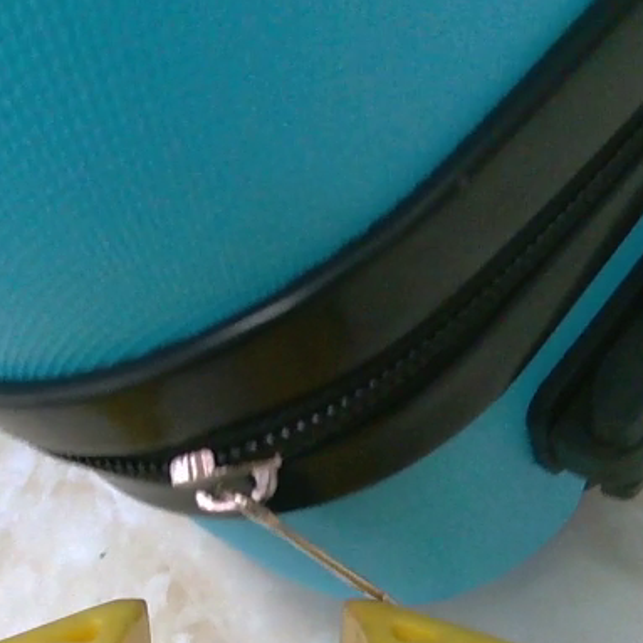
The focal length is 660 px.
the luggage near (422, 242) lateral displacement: right: 0.02 m
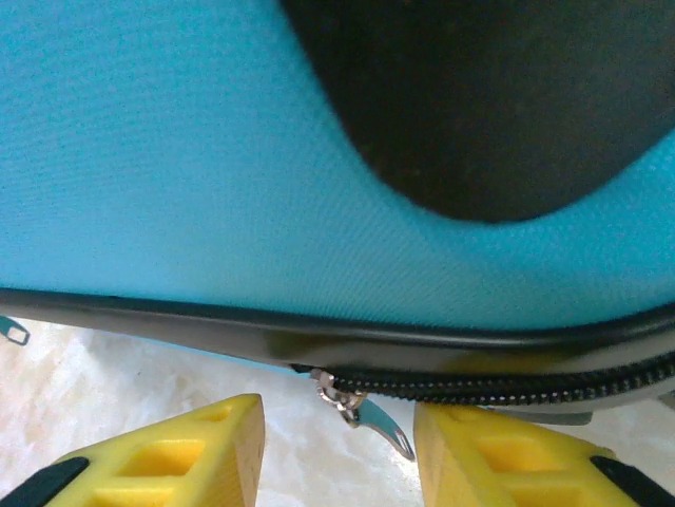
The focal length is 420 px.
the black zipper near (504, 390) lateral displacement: right: 0.03 m
